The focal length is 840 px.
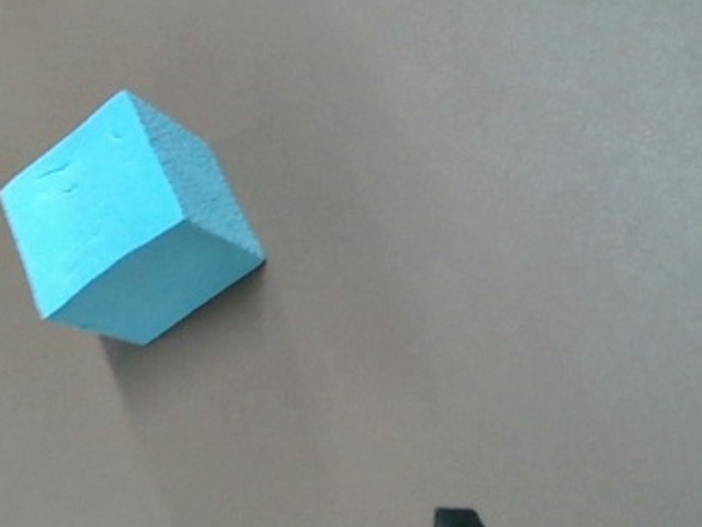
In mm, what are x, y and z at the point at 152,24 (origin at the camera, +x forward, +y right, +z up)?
(367, -90, 109)

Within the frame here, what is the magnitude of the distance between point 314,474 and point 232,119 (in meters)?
0.144

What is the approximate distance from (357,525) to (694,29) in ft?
0.648

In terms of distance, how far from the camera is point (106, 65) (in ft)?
1.219

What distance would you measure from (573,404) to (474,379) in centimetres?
3.1

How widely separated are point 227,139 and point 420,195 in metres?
0.086

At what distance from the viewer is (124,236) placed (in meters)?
0.271

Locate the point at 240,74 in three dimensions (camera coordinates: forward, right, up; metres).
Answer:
(0.344, -0.046, 0.079)

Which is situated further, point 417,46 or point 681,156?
point 417,46

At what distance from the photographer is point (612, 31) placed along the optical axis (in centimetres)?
29.4

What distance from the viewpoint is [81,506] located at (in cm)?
32.3

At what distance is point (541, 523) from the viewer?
0.870 ft

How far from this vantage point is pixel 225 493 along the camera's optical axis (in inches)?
11.94

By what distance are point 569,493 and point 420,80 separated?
0.497ft

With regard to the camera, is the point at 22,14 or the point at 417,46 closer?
the point at 417,46

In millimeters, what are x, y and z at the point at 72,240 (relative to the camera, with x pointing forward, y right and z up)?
(278, -96, 8)

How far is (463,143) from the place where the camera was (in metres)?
0.303

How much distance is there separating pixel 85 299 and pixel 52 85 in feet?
0.495

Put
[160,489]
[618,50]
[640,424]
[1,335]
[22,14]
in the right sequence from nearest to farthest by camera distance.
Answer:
[640,424], [618,50], [160,489], [1,335], [22,14]

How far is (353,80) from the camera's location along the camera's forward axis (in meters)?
0.324

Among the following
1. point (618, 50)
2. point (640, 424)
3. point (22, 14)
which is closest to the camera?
point (640, 424)

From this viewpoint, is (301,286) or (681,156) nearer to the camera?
(681,156)

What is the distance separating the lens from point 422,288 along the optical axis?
0.971ft
